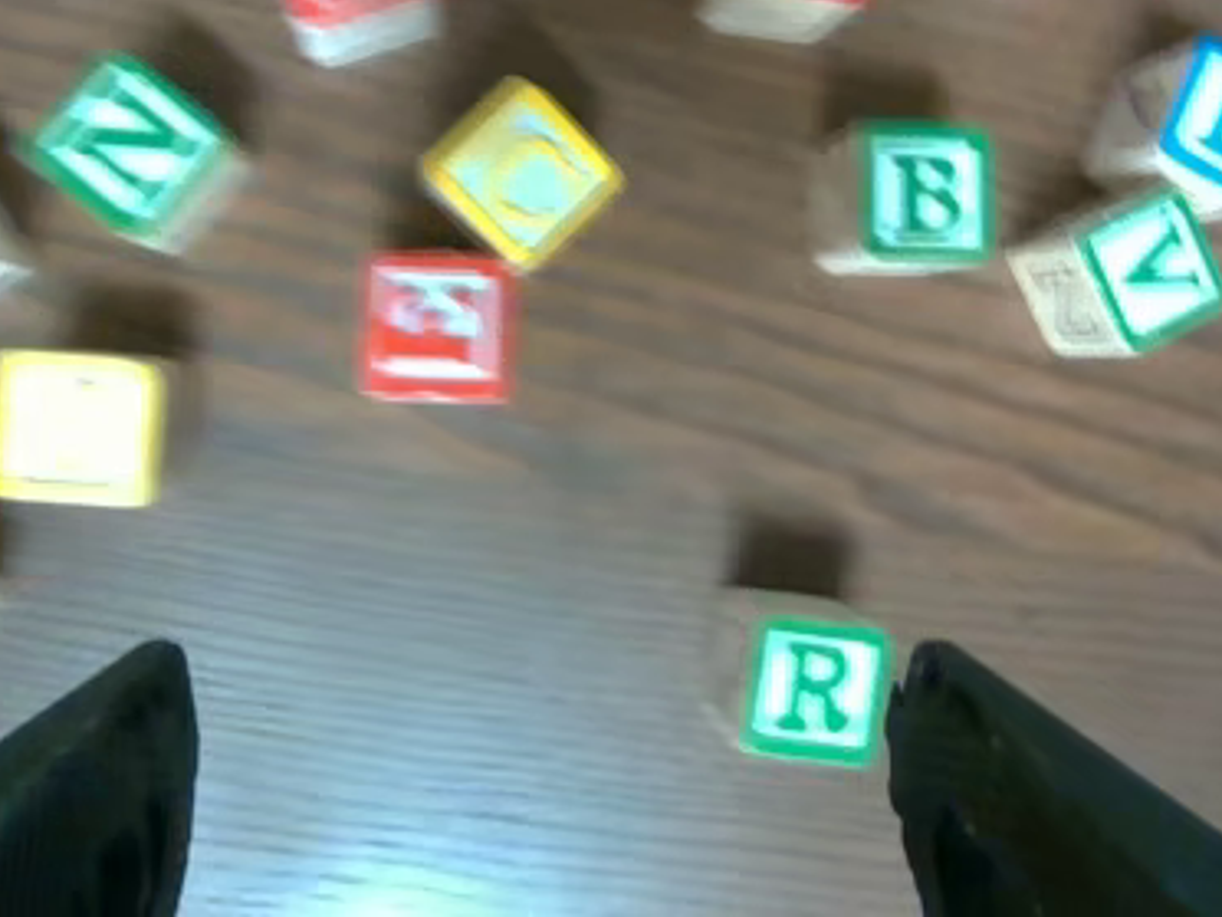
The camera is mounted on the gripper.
Do you know how wide the red-edged block located at column 438, row 336 is?
A) 16 millimeters B) 30 millimeters C) 9 millimeters D) 5 millimeters
Answer: B)
teleop here, will the wooden block located at column 523, row 179 fit between the pads at 50 millimeters open?
A) No B) Yes
Answer: B)
Estimate the true distance between the green-framed cube located at column 139, row 149 and the wooden block located at column 523, row 179.
A) 54 millimeters B) 79 millimeters
Answer: B)
